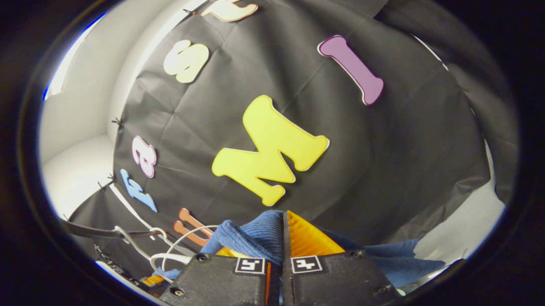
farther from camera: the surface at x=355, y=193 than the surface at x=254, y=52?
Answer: yep
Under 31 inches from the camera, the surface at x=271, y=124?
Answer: yep
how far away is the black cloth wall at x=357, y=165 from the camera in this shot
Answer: about 19.8 inches
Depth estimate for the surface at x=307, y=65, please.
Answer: about 17.3 inches
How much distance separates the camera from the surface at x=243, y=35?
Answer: about 17.3 inches
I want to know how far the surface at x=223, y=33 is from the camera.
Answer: about 17.8 inches
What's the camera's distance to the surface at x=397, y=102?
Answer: about 16.7 inches
